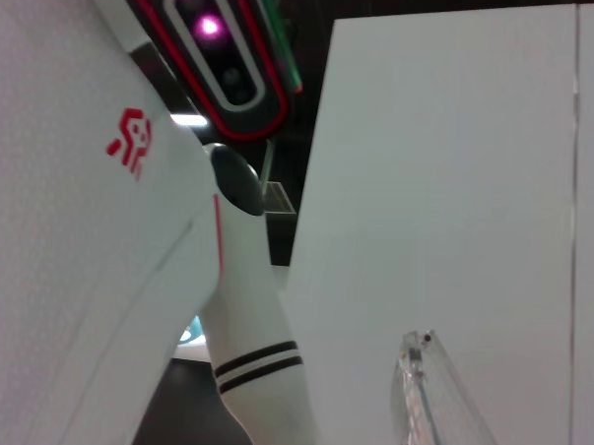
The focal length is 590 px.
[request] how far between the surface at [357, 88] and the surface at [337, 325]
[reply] Just about 14.8 inches.
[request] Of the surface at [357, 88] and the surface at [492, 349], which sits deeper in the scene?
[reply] Farther: the surface at [357, 88]
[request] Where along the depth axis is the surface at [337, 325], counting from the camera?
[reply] The depth is 32.0 inches.
